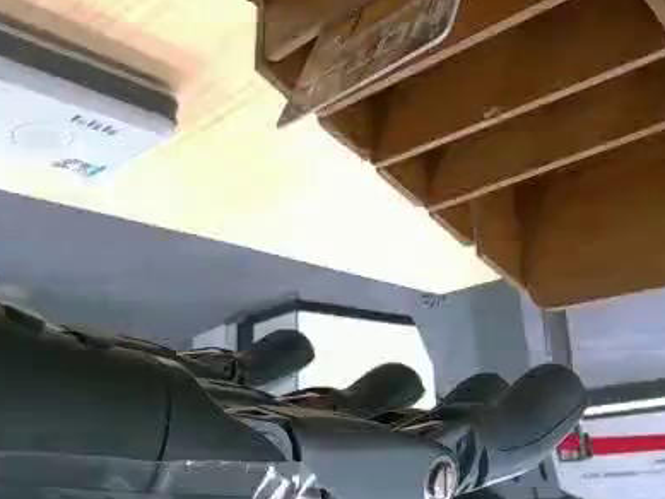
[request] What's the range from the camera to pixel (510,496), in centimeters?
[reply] Pixel (510,496) lies at roughly 145cm from the camera.
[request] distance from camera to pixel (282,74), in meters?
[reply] Pixel (282,74) sits 0.21m from the camera.
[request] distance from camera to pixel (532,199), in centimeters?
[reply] The camera sees pixel (532,199) at a depth of 27cm.
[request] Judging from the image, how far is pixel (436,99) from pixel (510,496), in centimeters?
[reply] The real-world distance between pixel (436,99) and pixel (510,496) is approximately 138cm.
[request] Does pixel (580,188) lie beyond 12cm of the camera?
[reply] Yes
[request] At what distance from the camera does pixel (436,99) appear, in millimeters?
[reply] The z-distance from the camera to pixel (436,99) is 221mm.
